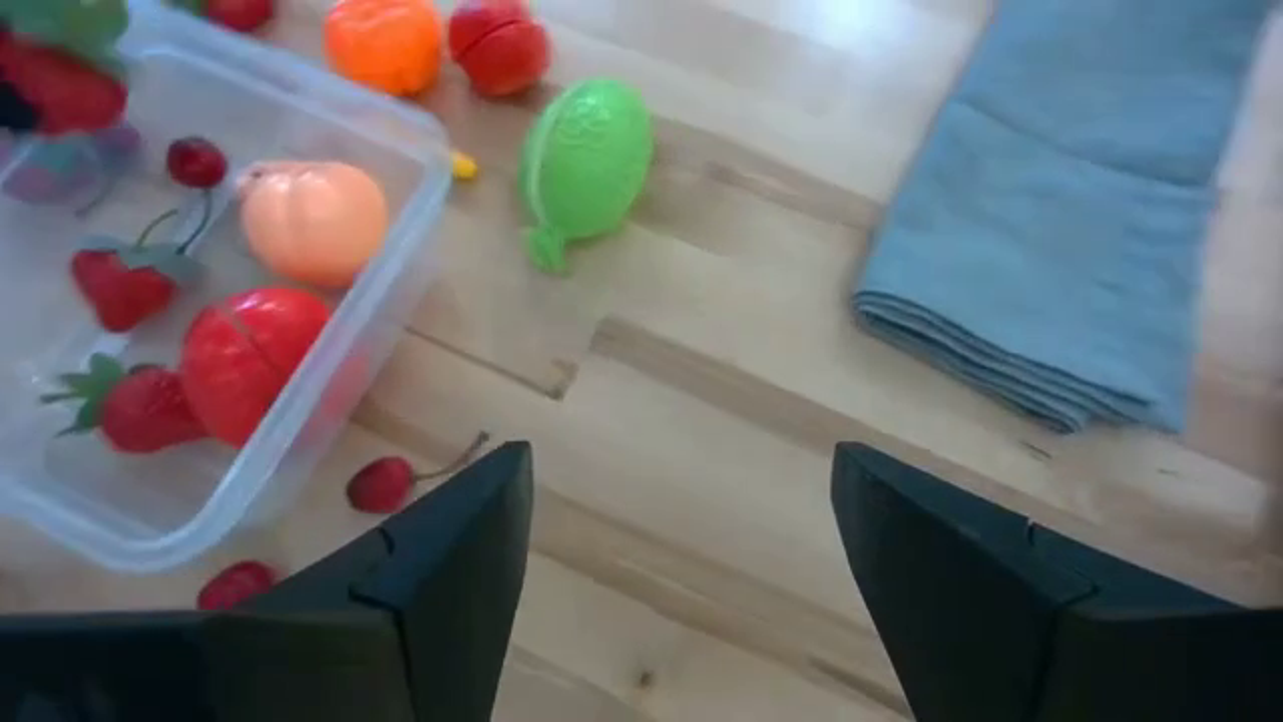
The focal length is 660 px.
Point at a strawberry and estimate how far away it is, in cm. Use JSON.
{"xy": [135, 408], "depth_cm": 23.4}
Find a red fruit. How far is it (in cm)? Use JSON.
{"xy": [251, 333], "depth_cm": 22.0}
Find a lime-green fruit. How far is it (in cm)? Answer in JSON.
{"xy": [590, 143], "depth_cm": 25.6}
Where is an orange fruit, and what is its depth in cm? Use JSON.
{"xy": [381, 31], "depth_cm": 28.1}
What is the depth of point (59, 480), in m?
0.255
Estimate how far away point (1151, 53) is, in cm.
30.5
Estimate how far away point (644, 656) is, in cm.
23.4
